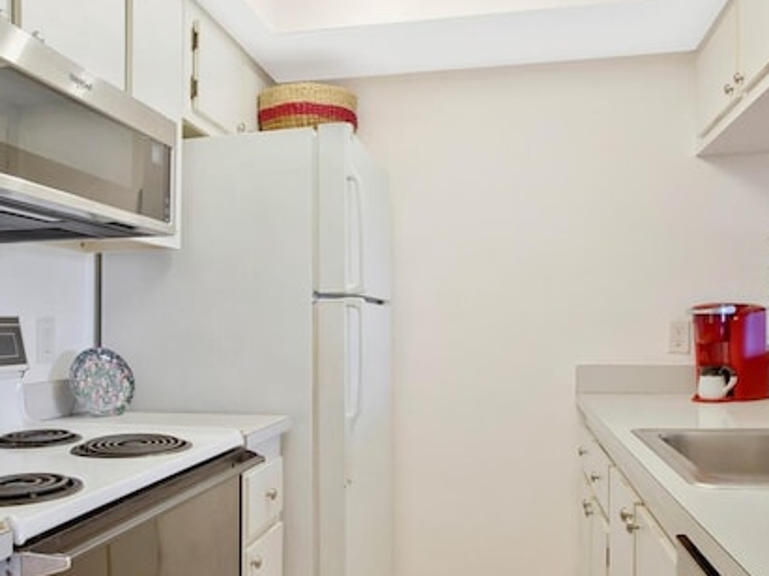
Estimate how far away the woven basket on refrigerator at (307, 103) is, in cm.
255.1
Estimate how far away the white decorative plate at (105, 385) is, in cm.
196.3
